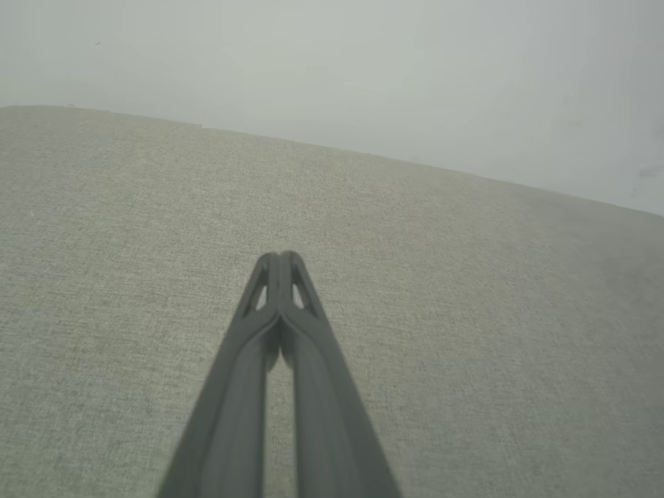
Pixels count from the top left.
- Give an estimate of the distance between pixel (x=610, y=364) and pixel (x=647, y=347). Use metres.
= 0.052
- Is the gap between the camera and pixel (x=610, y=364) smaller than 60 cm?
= Yes
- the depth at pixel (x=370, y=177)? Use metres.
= 0.418
